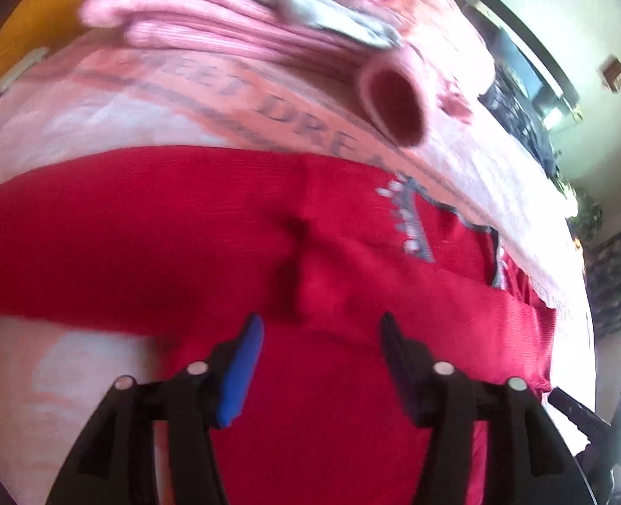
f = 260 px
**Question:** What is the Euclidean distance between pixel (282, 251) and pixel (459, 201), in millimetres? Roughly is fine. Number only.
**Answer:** 260

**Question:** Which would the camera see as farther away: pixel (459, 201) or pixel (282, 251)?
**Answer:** pixel (459, 201)

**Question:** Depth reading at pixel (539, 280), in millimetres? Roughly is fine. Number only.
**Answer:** 349

